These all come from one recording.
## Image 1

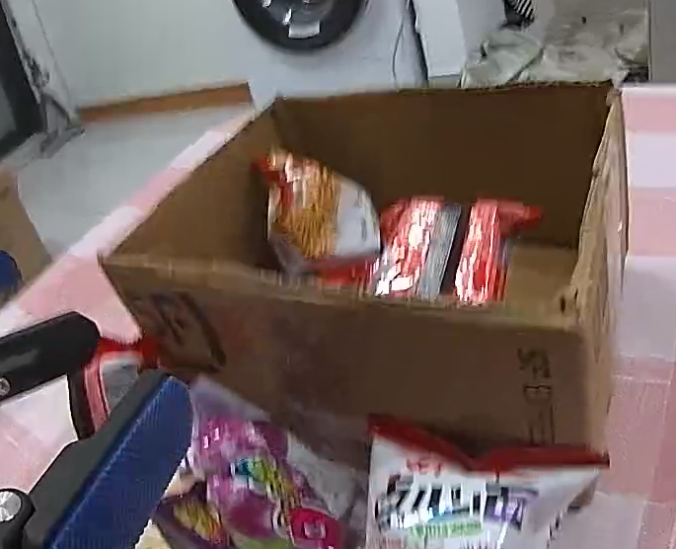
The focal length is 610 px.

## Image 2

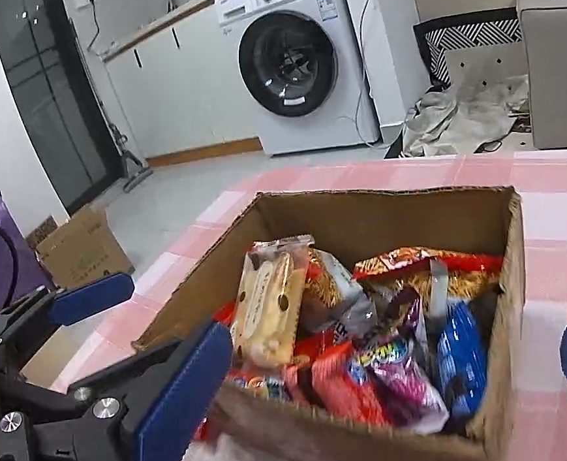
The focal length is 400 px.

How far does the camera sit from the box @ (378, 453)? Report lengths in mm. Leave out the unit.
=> 149
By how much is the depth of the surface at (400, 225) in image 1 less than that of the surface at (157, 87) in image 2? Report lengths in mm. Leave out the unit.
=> 2184
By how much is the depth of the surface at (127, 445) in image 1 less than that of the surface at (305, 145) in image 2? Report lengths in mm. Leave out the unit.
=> 1956
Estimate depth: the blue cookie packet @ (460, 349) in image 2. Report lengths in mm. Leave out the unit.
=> 188
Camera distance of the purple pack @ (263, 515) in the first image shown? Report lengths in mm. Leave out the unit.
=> 194
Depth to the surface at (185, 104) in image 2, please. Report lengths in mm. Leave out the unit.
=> 2390
